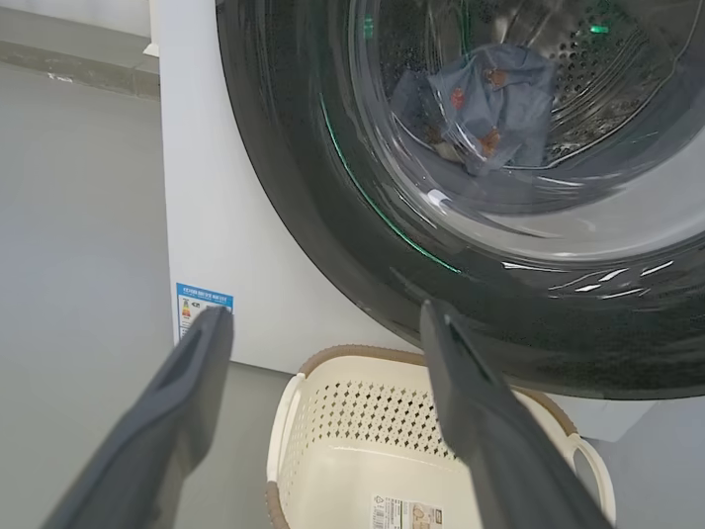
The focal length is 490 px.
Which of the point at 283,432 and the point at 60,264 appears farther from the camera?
the point at 60,264

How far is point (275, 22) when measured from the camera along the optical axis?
32.6cm

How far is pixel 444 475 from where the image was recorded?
0.550 metres

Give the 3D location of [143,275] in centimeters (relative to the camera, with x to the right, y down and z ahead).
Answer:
(-28.8, 1.6, 66.3)

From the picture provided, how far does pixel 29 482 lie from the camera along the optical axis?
0.450 m

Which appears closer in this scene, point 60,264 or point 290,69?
point 290,69

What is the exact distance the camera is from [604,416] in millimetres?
585

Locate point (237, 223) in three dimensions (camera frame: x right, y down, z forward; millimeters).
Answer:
(-110, -39, 462)

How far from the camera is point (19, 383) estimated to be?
51.8 cm

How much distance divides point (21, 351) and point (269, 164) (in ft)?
1.286

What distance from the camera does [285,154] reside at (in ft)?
1.259

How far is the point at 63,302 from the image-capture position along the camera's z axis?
610 millimetres

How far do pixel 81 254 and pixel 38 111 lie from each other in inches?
17.23

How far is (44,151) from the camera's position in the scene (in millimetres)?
818

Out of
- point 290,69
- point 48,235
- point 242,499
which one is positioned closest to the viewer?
point 290,69

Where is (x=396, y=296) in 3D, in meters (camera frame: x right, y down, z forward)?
(0.036, 0.026, 0.407)

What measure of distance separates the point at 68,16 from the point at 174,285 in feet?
3.057

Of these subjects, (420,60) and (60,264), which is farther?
(60,264)

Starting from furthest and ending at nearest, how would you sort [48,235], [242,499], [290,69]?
[48,235] → [242,499] → [290,69]

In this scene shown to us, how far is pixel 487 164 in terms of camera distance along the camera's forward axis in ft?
1.536

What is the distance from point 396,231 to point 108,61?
850 millimetres

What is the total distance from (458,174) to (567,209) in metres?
0.102
